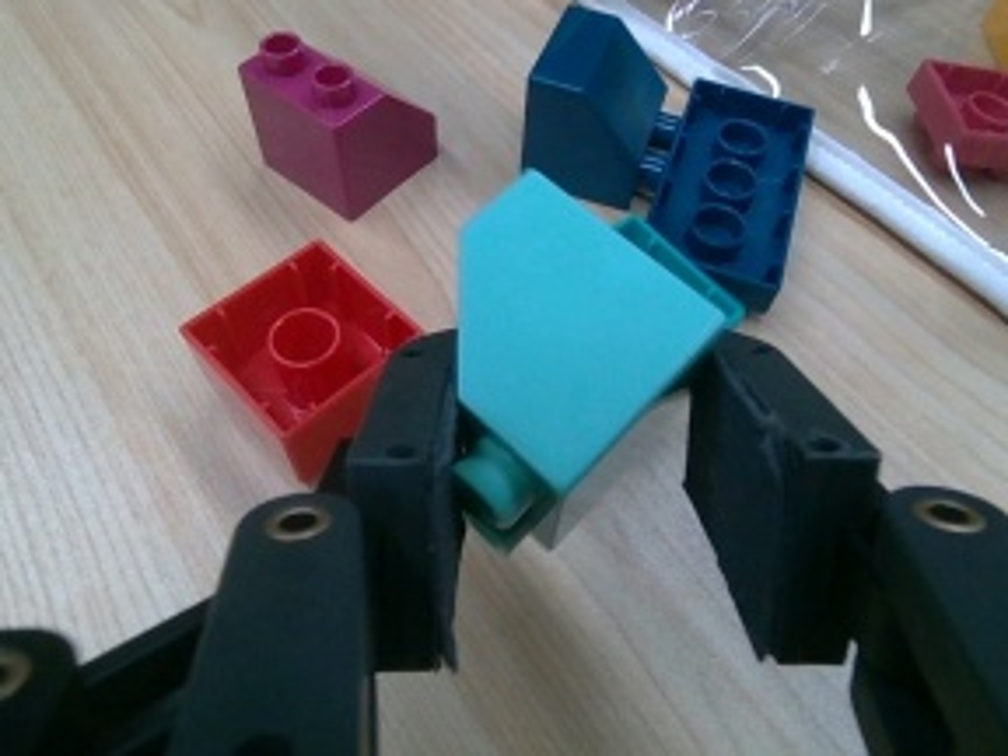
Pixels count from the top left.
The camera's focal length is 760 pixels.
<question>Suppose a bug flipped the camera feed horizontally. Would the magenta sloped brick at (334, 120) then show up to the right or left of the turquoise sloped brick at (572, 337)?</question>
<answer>right</answer>
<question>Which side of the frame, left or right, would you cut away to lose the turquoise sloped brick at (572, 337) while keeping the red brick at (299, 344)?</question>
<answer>right</answer>
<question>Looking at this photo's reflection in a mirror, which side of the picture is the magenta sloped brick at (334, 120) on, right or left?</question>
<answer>right</answer>
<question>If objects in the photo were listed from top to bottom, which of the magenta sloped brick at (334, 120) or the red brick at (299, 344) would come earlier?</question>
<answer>the magenta sloped brick</answer>
